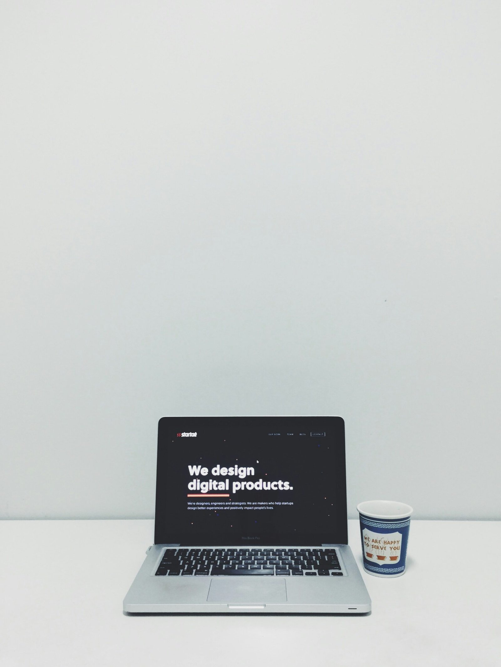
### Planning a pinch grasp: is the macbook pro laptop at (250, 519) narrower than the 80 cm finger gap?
yes

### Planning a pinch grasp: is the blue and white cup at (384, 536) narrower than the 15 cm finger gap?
yes

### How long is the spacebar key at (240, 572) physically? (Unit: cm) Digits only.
9.2

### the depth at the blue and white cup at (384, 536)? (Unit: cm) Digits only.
95.9

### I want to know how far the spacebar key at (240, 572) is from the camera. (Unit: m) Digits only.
0.937

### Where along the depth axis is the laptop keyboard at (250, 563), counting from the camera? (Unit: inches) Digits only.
37.9

